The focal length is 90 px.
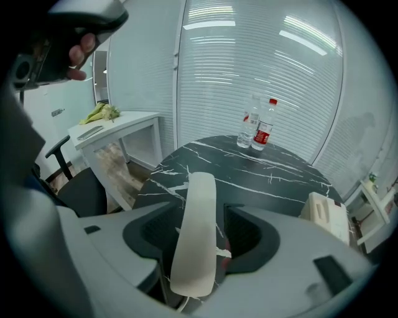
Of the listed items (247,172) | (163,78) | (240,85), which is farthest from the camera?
(163,78)

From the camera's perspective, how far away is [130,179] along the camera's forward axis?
1.02 meters

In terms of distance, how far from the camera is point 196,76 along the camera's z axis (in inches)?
18.90

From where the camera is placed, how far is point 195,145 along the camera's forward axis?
0.36m

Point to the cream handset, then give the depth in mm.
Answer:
(194, 229), 117 mm

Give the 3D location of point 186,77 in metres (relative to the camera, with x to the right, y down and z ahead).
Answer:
(-0.088, -0.527, 0.502)

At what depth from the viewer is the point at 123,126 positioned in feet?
1.39

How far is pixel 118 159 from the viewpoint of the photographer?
1.31 metres

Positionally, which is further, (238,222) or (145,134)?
(145,134)

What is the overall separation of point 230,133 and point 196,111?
277 millimetres

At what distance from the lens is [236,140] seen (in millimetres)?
448

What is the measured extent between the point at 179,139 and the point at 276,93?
74.8 centimetres

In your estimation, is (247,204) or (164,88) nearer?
(247,204)

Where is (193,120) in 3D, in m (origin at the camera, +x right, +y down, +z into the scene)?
(-0.043, -0.265, 0.650)

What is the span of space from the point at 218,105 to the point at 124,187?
1.28m

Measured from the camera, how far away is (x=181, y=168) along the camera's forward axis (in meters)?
0.24

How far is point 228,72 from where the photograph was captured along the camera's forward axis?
416 millimetres

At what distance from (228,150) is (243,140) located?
9.0cm
